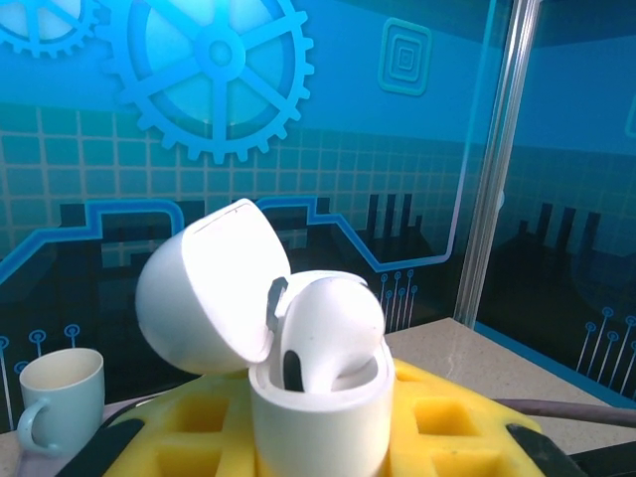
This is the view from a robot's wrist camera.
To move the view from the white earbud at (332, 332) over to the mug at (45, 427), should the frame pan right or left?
left
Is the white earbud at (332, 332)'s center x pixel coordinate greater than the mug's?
yes
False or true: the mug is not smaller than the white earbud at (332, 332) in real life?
true
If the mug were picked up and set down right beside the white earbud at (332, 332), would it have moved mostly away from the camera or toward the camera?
toward the camera
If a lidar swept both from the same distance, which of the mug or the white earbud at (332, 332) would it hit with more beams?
the mug
